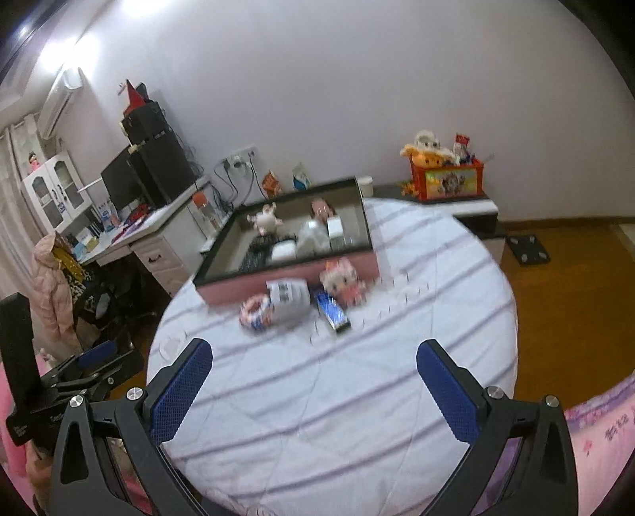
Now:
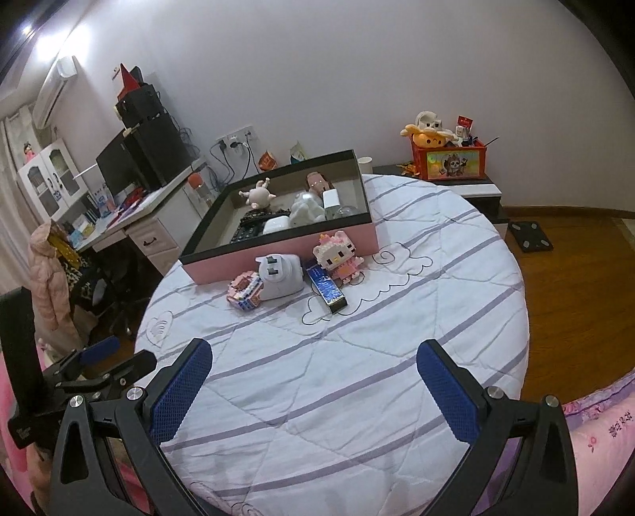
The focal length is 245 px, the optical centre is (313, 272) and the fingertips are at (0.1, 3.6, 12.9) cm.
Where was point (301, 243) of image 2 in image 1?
[308, 269]
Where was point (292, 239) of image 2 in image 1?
[299, 264]
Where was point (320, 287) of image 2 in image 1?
[326, 311]
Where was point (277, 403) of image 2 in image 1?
[288, 415]
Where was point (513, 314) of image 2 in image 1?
[502, 331]
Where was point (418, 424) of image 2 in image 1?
[415, 430]
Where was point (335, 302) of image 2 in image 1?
[340, 324]
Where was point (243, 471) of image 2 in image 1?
[258, 476]
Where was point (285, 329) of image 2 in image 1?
[294, 348]
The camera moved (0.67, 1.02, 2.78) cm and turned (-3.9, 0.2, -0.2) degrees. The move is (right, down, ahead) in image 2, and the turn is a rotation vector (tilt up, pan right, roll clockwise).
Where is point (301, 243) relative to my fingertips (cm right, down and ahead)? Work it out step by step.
Same point in image 1: (308, 269)
Lens distortion: small
Without the rotation = (308, 269) rotated by (3.9, -0.2, 0.2) degrees = (307, 252)
Disparity in y = 252 - 243 = 9 px, too small to triangulate
Depth ≈ 29.1 cm
Right of the camera = (x - centre x) · depth / focal length = (301 - 313) · 29.1 / 245 = -1.4 cm
Down from the camera = (y - centre y) · depth / focal length = (243 - 272) · 29.1 / 245 = -3.4 cm
Offset = (right, down, depth) - fingertips = (-1.4, -3.4, 29.1) - (0.1, 3.6, 12.9) = (-1.5, -7.0, 16.2) cm
Between the fingers? no
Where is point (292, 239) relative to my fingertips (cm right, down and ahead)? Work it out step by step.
Same point in image 1: (299, 264)
Lens distortion: too large to triangulate
Depth ≈ 28.8 cm
Right of the camera = (x - centre x) · depth / focal length = (292 - 313) · 28.8 / 245 = -2.5 cm
Down from the camera = (y - centre y) · depth / focal length = (239 - 272) · 28.8 / 245 = -3.9 cm
Offset = (right, down, depth) - fingertips = (-2.5, -3.9, 28.8) - (0.1, 3.6, 12.9) = (-2.6, -7.5, 15.9) cm
Between the fingers? no
